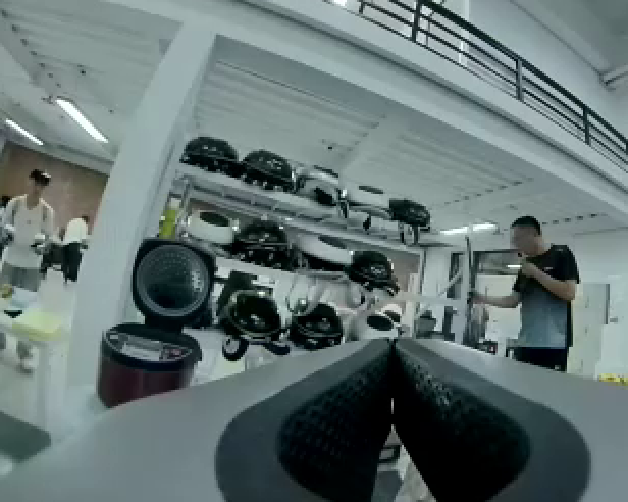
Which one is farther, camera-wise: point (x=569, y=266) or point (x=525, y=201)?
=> point (x=525, y=201)
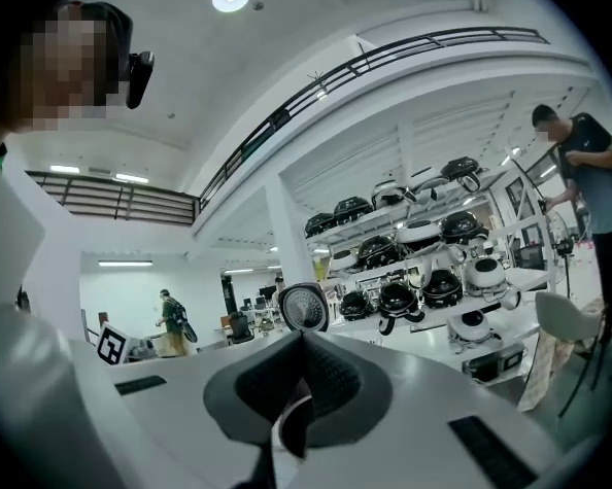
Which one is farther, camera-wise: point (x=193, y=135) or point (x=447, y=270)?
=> point (x=193, y=135)
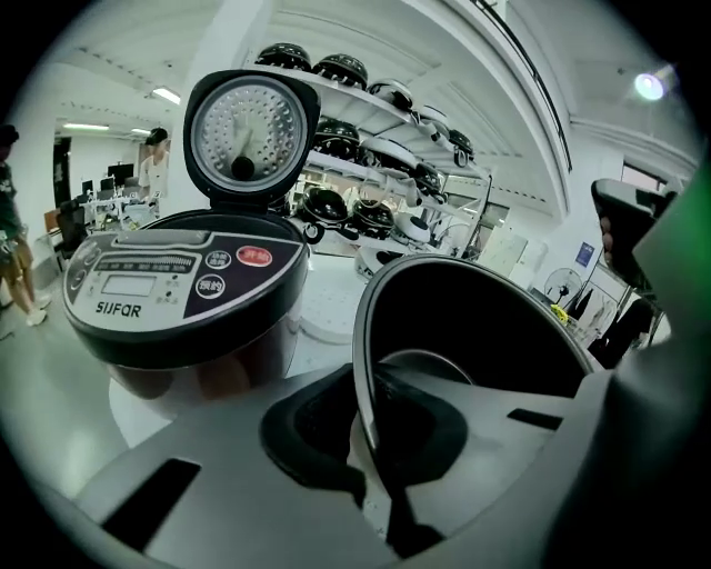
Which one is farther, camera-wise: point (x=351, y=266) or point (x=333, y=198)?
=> point (x=351, y=266)
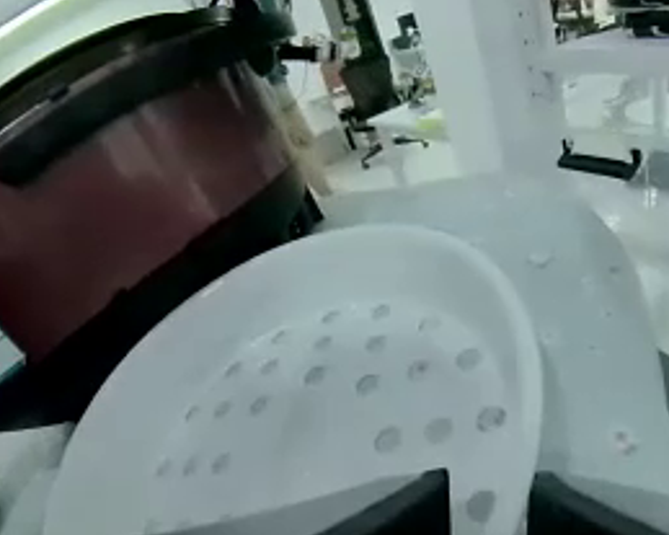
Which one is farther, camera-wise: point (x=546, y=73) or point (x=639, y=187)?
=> point (x=546, y=73)
